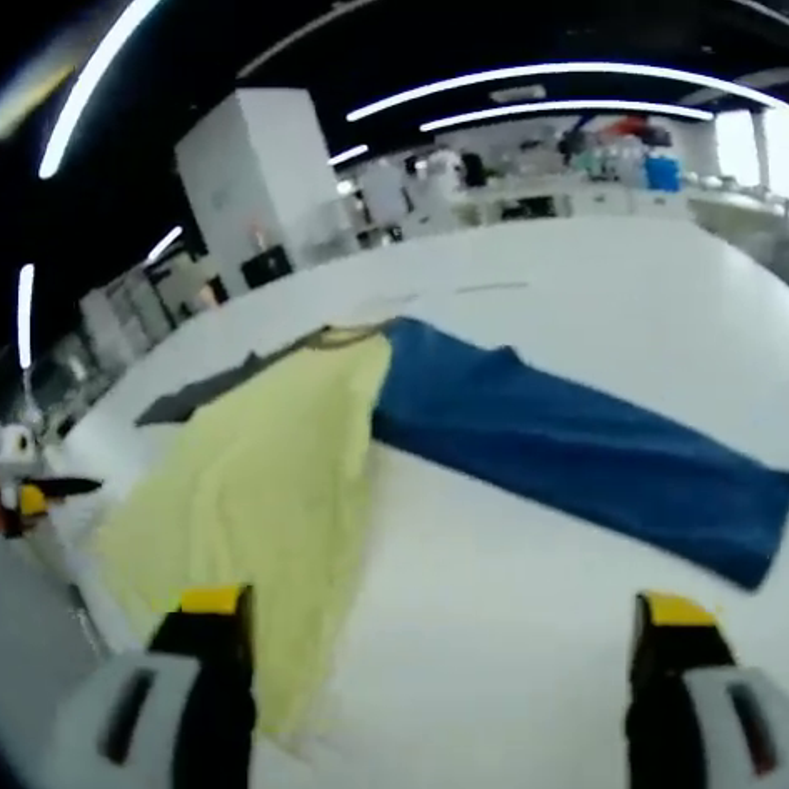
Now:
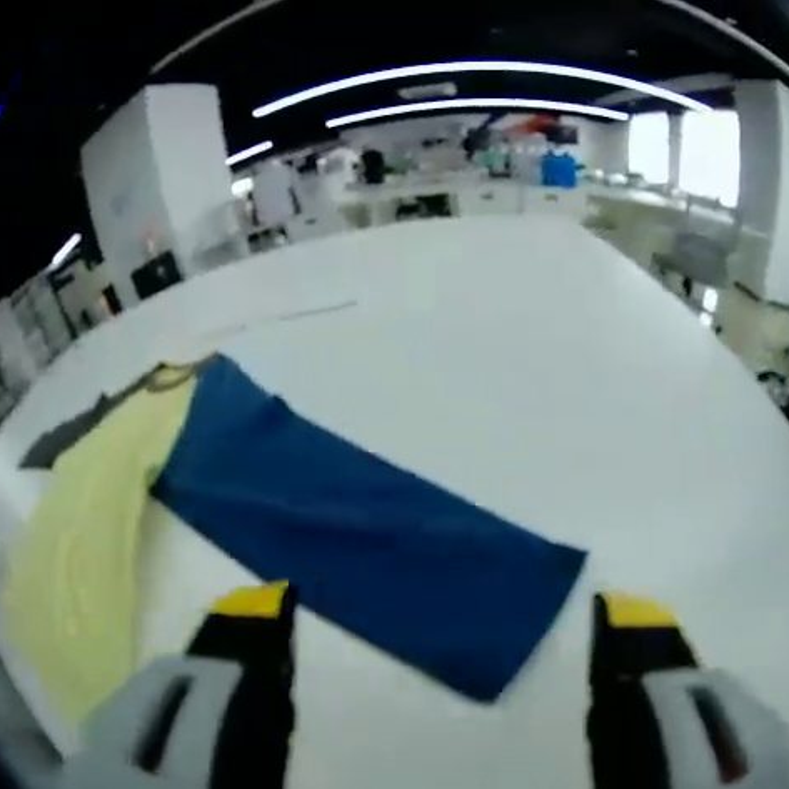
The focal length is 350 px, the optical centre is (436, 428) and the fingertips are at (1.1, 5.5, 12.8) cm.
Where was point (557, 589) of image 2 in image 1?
[780, 503]
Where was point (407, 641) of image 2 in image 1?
[677, 538]
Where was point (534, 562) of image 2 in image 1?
[757, 481]
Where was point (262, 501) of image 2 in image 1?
[519, 429]
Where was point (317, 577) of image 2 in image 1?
[584, 491]
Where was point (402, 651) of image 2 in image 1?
[674, 546]
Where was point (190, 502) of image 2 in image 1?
[421, 435]
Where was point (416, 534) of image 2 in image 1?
[664, 457]
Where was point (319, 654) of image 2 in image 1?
[591, 551]
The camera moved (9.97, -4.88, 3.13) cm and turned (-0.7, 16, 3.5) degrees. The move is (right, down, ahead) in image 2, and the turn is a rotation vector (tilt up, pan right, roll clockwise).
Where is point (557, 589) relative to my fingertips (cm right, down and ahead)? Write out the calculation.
In image 1: (780, 503)
Lens distortion: noticeable, but triangulation still works here
With the camera's turn undone = (780, 503) rotated by (0.7, -16, -3.5) degrees = (628, 470)
Shift in y = 470 − 589 = -119 px
Pixels from centre = 470 − 428 = 42 px
Depth = (focal length × move down − pixels from centre × move ahead) / shift = (350 × (-4.88) − 42 × 3.13) / (-119) = (-1708 − 131.46) / (-119) = -1839.46 / (-119) = 15.5 cm
Right of the camera ≈ 6.1 cm
Down from the camera ≈ 8.1 cm
Offset = (right, down, depth) − fingertips = (6.1, 8.1, 15.5) − (1.1, 5.5, 12.8) = (5.0, 2.6, 2.7) cm
Between the fingers? no
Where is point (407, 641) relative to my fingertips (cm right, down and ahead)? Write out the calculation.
In image 1: (677, 538)
Lens distortion: too large to triangulate
Depth ≈ 13.7 cm
Right of the camera ≈ -1.3 cm
Down from the camera ≈ 9.6 cm
Offset = (right, down, depth) − fingertips = (-1.3, 9.6, 13.7) − (1.1, 5.5, 12.8) = (-2.4, 4.1, 0.9) cm
Between the fingers? no
